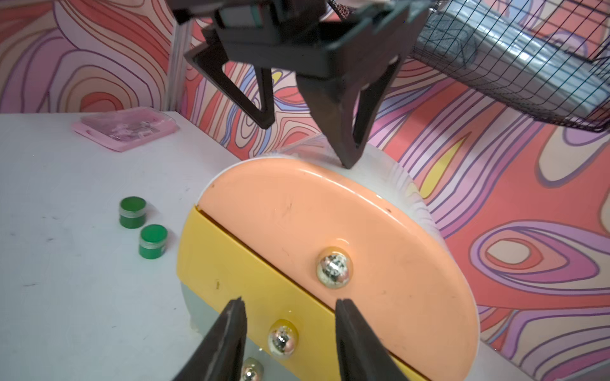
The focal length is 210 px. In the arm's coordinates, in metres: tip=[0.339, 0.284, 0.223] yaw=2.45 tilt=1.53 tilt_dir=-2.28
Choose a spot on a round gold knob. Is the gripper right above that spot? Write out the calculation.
Round gold knob: at (333, 266)
Going straight down, the gripper lands: below the picture
Gap right in the picture ≈ 0.025 m
Gap up in the picture ≈ 0.034 m
Picture right, in the arm's axes = (cos(yaw), sin(yaw)) = (cos(2.45), sin(2.45)) = (-0.770, 0.638)
Picture up, in the arm's axes = (-sin(yaw), cos(yaw)) = (-0.638, -0.770)
Move = gap right × picture right + gap up × picture up = 0.025 × (-0.770, 0.638) + 0.034 × (-0.638, -0.770) = (-0.041, -0.010) m
Goal = tip + move = (0.339, 0.284) + (-0.041, -0.010) = (0.298, 0.274) m
Distance to move = √((-0.041)² + (-0.010)²) = 0.042 m
Lined up (within 0.02 m)? 0.042 ≥ 0.02, so no
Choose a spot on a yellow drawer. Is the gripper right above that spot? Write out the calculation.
Yellow drawer: at (223, 271)
Going straight down, the gripper lands: below the picture
Gap right in the picture ≈ -0.034 m
Gap up in the picture ≈ 0.058 m
Picture right, in the arm's axes = (cos(yaw), sin(yaw)) = (cos(2.45), sin(2.45)) = (-0.770, 0.638)
Picture up, in the arm's axes = (-sin(yaw), cos(yaw)) = (-0.638, -0.770)
Move = gap right × picture right + gap up × picture up = -0.034 × (-0.770, 0.638) + 0.058 × (-0.638, -0.770) = (-0.011, -0.066) m
Goal = tip + move = (0.339, 0.284) + (-0.011, -0.066) = (0.328, 0.218) m
Distance to move = √((-0.011)² + (-0.066)²) = 0.067 m
Lined up (within 0.02 m)? 0.067 ≥ 0.02, so no
